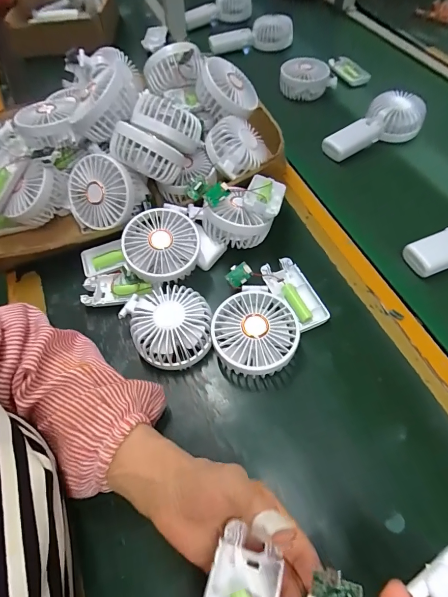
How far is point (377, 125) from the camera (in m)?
0.512
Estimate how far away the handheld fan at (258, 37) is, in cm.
71.4
